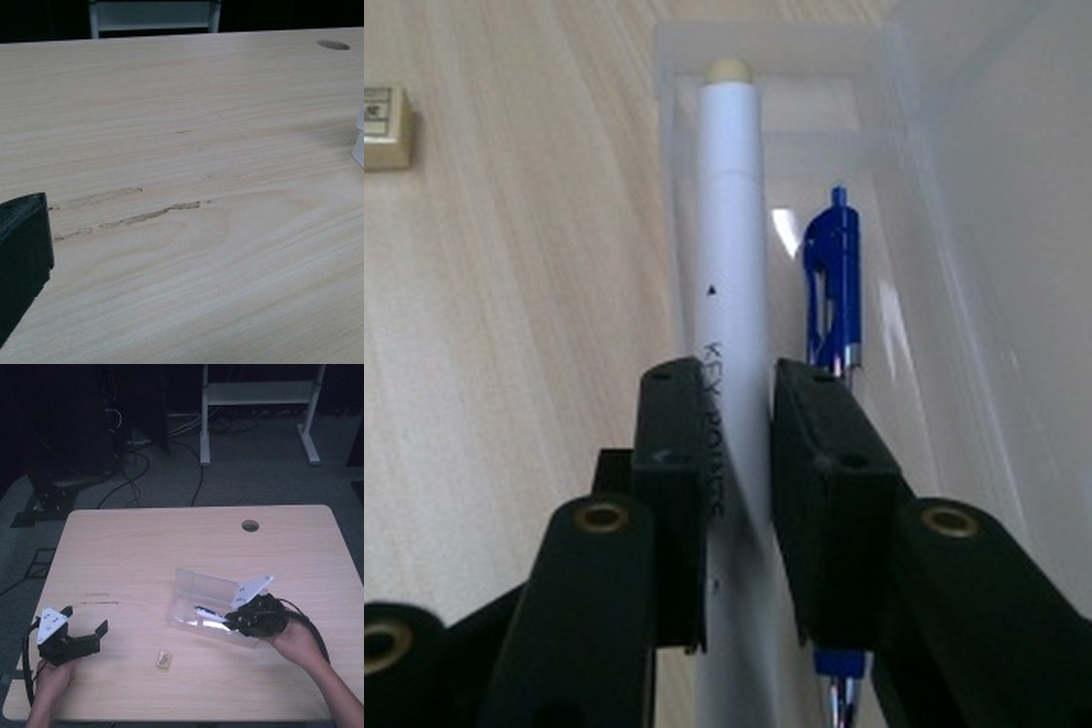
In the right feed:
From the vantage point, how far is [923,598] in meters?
0.062

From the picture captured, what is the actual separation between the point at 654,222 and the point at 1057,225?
10.5 centimetres

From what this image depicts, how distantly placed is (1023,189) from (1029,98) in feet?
0.069

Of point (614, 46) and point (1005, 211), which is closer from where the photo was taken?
point (1005, 211)

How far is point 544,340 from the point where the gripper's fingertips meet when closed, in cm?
8.2

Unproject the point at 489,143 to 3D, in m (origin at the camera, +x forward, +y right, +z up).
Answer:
(0.197, -0.074, 0.068)

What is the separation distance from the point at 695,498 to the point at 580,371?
11.2 cm

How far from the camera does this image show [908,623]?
0.223ft

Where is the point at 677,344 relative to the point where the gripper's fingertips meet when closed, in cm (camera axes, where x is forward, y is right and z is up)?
(7.0, -1.3, 1.2)

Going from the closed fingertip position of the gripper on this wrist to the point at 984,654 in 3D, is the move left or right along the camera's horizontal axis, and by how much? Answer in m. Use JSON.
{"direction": "right", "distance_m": 0.021}

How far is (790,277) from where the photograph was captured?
0.197 m

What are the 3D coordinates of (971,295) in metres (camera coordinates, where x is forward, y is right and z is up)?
(0.187, 0.066, 0.019)

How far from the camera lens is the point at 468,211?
7.38 inches

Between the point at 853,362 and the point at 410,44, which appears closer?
the point at 853,362

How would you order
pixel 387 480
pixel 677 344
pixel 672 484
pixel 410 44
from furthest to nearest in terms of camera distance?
pixel 410 44, pixel 677 344, pixel 387 480, pixel 672 484

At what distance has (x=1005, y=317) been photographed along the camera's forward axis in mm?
173

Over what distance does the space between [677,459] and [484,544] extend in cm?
10.5

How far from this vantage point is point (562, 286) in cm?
18.4

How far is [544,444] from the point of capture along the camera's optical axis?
167 mm

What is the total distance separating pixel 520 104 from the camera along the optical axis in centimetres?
20.4

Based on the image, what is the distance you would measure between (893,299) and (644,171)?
3.33 inches

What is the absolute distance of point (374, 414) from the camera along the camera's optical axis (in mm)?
163

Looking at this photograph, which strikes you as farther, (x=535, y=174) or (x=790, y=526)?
(x=535, y=174)

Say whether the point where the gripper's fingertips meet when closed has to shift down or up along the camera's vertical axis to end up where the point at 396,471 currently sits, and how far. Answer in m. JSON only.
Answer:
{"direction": "down", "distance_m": 0.021}

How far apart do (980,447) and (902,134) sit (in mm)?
94

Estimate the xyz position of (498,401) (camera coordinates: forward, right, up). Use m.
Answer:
(0.169, -0.061, -0.010)

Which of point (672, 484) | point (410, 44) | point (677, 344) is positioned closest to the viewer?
point (672, 484)
